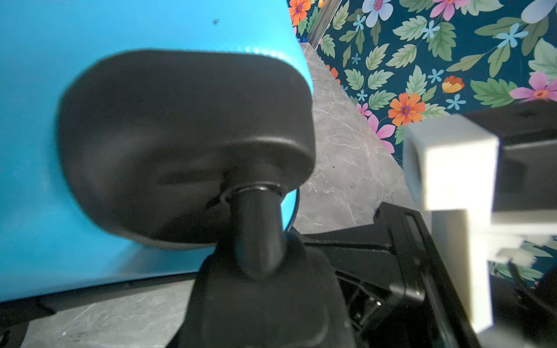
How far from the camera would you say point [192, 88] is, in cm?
approximately 5.0 cm
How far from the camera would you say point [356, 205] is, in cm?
approximately 43.0 cm
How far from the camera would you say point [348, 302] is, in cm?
approximately 12.0 cm
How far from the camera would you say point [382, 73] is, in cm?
approximately 52.0 cm
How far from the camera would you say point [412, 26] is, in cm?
approximately 44.4 cm
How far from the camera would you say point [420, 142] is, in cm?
approximately 6.7 cm
